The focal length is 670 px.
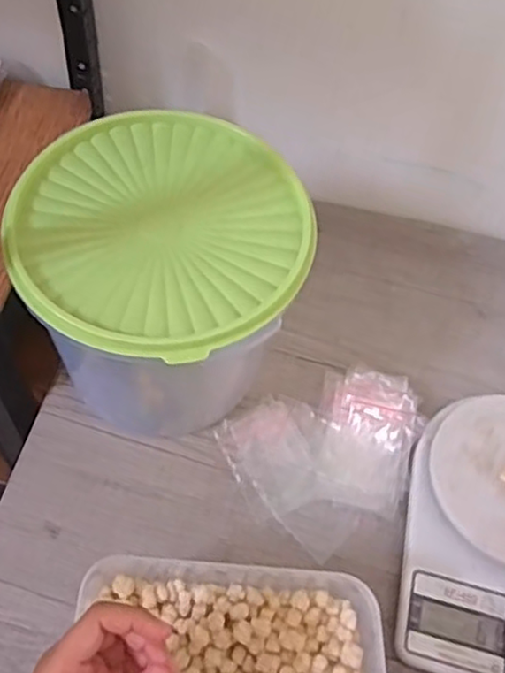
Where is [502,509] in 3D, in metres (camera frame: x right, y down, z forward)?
(0.183, 0.127, 0.531)

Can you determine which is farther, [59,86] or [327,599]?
[59,86]

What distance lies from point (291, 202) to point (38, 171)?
7.21 inches

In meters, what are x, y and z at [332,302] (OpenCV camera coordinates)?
(0.075, -0.034, 0.654)

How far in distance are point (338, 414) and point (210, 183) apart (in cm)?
22.6

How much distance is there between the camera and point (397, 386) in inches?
22.58

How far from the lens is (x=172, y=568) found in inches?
18.44

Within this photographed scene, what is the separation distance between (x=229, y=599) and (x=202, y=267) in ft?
0.737

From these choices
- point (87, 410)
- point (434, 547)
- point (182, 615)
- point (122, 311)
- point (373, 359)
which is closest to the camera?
point (122, 311)

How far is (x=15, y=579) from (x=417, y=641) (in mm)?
294

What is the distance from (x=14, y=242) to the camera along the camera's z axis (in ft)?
1.402

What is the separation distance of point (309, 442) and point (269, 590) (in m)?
0.137

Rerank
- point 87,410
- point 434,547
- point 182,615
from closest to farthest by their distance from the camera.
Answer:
point 182,615
point 434,547
point 87,410

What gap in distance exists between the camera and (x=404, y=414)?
22.19 inches

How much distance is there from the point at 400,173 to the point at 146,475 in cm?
38.5

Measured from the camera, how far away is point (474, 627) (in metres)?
0.504

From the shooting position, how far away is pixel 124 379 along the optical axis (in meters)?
0.569

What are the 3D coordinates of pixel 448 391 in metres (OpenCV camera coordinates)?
(0.171, 0.047, 0.617)

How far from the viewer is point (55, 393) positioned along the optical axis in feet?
1.901

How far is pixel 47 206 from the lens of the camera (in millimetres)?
454

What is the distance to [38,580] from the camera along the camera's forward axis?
50.2cm

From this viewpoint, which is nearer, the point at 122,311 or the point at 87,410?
the point at 122,311

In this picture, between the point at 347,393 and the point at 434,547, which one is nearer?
the point at 434,547
